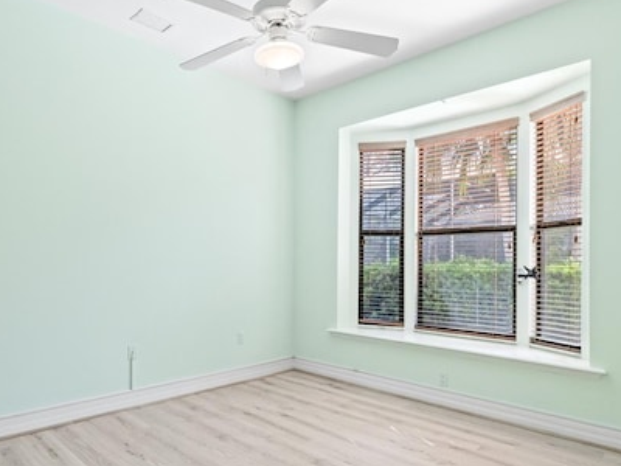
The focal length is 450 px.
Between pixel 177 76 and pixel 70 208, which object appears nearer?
pixel 70 208

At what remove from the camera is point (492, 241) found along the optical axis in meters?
4.19

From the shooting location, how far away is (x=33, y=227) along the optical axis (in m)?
2.90

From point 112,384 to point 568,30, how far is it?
4047 mm

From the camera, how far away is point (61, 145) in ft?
10.1

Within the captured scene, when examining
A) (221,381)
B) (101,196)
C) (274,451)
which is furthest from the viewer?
(221,381)

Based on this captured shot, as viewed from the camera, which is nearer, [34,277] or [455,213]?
[34,277]

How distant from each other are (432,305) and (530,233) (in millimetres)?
1055

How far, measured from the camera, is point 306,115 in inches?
193

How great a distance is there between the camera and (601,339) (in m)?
3.11

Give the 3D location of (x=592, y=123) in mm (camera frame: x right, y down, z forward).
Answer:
(1787, -690, 3218)

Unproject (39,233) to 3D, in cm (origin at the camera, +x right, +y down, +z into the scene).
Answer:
(-186, 1, 293)

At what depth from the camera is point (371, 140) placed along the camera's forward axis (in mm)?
4782

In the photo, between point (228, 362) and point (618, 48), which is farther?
point (228, 362)

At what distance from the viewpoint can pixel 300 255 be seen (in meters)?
4.87

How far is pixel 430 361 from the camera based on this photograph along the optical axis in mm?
3895

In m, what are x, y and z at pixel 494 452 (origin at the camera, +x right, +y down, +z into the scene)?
(1.10, 1.34, 2.84)

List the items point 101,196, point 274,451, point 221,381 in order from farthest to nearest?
1. point 221,381
2. point 101,196
3. point 274,451

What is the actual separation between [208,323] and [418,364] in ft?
6.10

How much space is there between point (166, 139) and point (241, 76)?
106cm

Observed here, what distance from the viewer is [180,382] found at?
3.72 m

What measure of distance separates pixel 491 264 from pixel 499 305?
0.35 m

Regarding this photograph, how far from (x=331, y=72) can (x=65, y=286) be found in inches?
116
